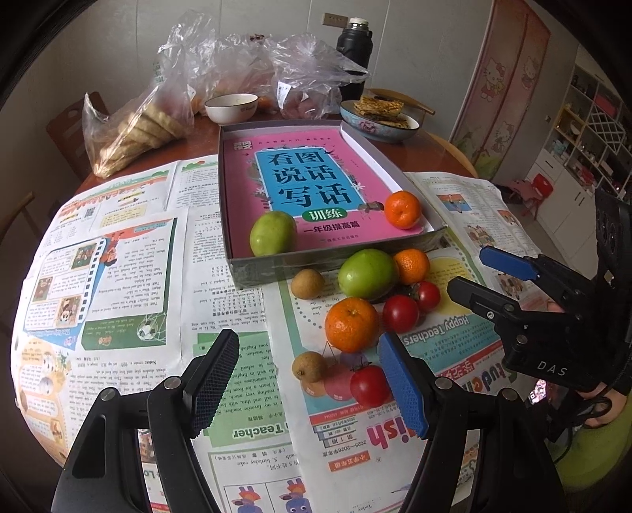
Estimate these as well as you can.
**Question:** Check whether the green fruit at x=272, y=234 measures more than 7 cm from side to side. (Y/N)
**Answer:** N

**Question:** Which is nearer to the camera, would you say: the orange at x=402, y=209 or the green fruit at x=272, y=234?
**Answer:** The green fruit

